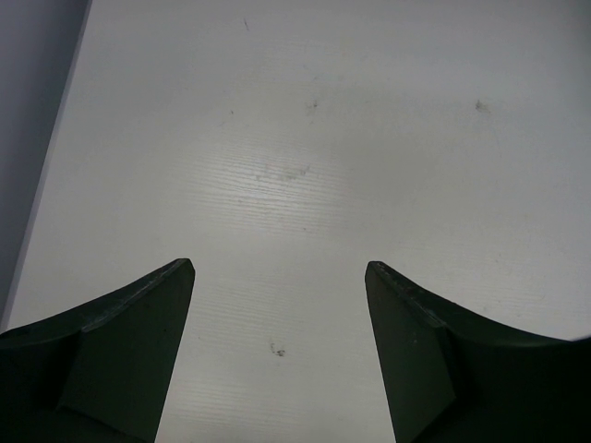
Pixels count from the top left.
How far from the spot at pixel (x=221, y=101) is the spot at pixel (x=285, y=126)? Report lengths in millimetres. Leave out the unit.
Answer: 81
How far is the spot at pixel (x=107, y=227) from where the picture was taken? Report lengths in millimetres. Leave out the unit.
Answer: 385
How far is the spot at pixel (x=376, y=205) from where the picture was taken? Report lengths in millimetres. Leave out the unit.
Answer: 391
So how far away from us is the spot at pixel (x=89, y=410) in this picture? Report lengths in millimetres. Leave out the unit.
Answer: 76
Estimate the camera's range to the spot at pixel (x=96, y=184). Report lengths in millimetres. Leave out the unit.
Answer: 394
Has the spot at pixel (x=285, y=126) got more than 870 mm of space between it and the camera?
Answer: nope
